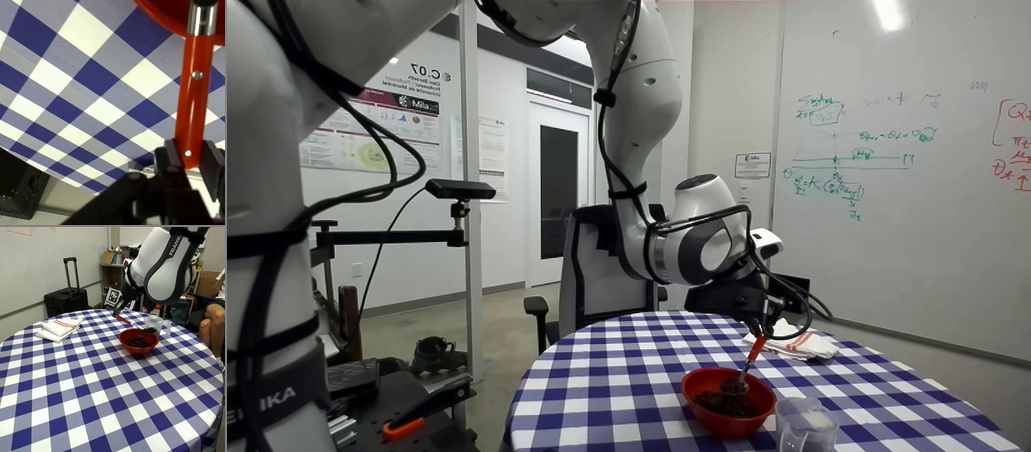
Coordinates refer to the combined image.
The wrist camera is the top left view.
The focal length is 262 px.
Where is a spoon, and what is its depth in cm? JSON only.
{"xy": [195, 96], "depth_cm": 14.9}
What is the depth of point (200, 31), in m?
0.139
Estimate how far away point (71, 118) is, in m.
0.371
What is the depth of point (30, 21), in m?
0.258
